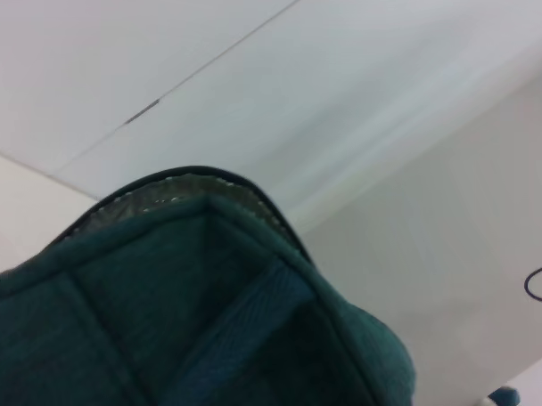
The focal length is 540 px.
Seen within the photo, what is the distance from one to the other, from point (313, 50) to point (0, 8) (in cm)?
39.3

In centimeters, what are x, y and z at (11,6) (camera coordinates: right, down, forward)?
(-17.9, -13.6, 37.7)

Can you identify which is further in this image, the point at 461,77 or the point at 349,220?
the point at 349,220

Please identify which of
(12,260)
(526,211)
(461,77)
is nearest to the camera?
(12,260)

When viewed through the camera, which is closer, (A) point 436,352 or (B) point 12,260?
(B) point 12,260

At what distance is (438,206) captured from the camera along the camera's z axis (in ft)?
5.021

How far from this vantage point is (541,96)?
150.7 centimetres

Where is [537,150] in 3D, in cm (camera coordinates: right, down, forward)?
(72.7, -14.2, 150.2)

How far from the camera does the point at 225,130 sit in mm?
724

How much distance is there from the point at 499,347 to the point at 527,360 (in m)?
0.077

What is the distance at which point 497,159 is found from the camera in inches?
59.83

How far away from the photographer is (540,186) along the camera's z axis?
149.6 cm

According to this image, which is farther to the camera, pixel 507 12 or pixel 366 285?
pixel 366 285

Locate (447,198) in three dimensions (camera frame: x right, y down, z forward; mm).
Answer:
(494, -11, 1530)

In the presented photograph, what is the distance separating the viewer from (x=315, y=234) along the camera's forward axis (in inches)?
60.74

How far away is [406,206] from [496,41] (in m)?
0.568

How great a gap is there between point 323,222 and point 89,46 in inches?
45.19

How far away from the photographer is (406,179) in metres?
1.541

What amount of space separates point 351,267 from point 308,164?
1.874 ft

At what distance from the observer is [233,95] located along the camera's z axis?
65.8cm

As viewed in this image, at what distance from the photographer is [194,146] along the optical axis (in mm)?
707

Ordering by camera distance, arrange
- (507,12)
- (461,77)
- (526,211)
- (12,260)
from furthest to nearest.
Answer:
(526,211) → (461,77) → (507,12) → (12,260)

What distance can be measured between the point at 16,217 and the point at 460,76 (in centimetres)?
94.5
